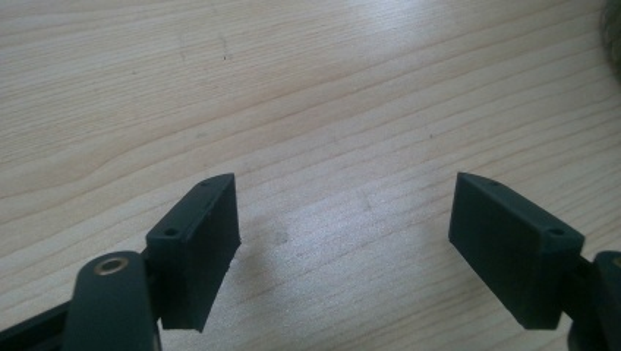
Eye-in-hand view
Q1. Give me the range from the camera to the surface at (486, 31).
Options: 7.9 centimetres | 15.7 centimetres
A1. 15.7 centimetres

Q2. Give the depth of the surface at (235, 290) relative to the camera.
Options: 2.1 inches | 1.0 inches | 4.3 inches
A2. 4.3 inches

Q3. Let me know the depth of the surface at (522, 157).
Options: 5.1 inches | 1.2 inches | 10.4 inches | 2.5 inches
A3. 5.1 inches

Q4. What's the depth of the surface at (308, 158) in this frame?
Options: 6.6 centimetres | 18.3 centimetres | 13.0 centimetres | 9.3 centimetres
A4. 13.0 centimetres

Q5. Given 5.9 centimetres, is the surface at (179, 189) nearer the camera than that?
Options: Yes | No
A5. No

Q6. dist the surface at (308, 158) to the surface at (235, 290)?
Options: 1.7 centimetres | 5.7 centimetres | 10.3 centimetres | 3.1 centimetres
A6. 5.7 centimetres

